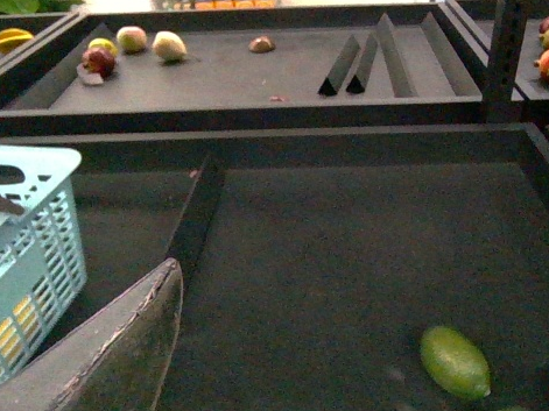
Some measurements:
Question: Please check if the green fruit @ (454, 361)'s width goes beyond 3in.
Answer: No

